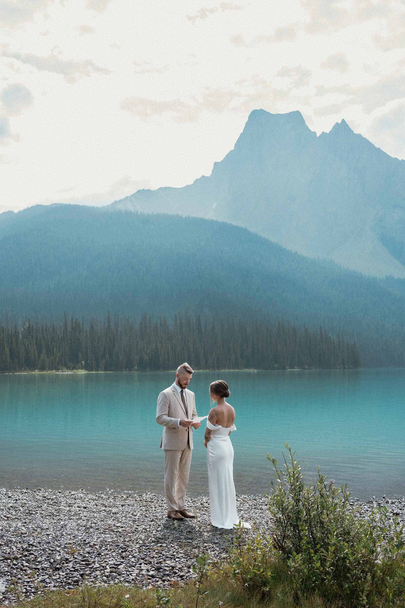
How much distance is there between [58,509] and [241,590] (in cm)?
765

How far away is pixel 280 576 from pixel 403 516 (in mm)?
7608

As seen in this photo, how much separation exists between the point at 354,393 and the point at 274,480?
5747 cm

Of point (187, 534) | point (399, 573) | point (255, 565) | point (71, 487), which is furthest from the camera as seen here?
point (71, 487)

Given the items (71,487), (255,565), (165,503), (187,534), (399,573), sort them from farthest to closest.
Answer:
(71,487) → (165,503) → (187,534) → (255,565) → (399,573)

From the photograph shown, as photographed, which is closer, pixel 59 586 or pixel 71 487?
pixel 59 586

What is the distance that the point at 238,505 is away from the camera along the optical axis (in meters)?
13.6

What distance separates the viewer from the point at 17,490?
15789mm

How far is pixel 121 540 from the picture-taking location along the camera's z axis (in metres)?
9.58

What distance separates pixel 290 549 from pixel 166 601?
230 centimetres

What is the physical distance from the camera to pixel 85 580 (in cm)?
710

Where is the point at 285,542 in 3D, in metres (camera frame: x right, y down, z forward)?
(1.20, 3.46, 7.13)

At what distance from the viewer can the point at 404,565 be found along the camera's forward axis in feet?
21.4

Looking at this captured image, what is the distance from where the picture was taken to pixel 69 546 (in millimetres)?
9078

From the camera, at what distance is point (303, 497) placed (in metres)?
6.97

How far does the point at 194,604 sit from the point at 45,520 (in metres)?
6.34

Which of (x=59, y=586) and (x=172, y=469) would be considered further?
(x=172, y=469)

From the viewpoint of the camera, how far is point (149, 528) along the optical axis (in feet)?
34.5

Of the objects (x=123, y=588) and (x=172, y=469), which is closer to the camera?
(x=123, y=588)

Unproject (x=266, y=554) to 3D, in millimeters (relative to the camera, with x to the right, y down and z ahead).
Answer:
(941, 3667, 7199)

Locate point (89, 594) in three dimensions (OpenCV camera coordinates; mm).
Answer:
(-1467, 3772, 6367)

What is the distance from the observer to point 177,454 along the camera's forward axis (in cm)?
1118

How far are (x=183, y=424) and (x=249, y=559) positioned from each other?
13.7 feet
